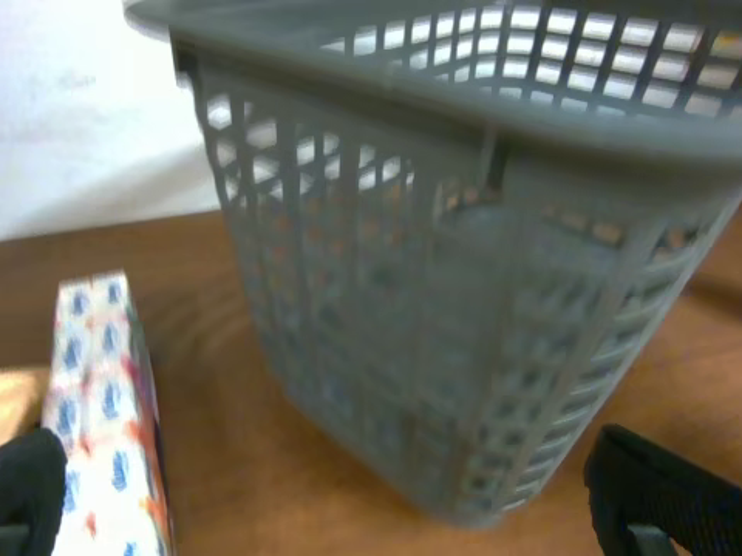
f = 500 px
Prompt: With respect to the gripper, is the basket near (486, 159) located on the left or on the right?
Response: Right.

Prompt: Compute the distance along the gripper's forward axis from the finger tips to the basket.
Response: Approx. 6.4 cm.

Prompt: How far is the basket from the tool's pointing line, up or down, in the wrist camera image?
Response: Up 4.2 cm.

